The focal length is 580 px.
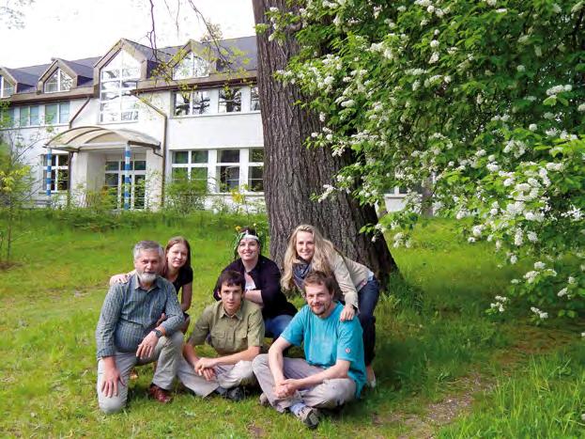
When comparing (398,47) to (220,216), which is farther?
(220,216)

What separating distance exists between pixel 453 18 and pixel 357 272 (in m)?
2.07

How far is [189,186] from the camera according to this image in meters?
18.5

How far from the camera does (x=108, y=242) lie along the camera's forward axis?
44.2 ft

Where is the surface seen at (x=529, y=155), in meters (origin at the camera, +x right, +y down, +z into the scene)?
(1.59, -0.43, 3.90)

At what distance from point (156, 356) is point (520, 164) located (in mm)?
3023

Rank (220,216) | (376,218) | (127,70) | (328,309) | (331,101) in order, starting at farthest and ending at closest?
(127,70)
(220,216)
(376,218)
(331,101)
(328,309)

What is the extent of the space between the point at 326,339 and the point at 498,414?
50.1 inches

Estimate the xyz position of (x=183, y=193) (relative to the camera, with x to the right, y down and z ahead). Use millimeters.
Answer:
(-3361, -811, 17922)

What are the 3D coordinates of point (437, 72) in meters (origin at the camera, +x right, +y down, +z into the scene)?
(1.08, -1.10, 4.34)

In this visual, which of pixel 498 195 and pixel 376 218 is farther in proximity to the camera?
pixel 376 218

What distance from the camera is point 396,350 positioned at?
5.22 metres

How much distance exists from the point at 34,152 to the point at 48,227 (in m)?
14.3

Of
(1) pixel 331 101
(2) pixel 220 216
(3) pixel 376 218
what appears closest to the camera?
(1) pixel 331 101

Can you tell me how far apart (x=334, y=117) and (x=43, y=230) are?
1133 cm

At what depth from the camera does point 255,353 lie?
4598mm

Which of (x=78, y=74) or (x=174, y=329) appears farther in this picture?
(x=78, y=74)

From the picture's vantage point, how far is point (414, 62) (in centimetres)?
451

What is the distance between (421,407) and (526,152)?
201 centimetres

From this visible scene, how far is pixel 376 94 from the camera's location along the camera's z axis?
460 centimetres

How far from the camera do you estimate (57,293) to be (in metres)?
8.99

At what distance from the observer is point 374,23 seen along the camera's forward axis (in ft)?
16.7

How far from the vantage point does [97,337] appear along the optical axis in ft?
14.4
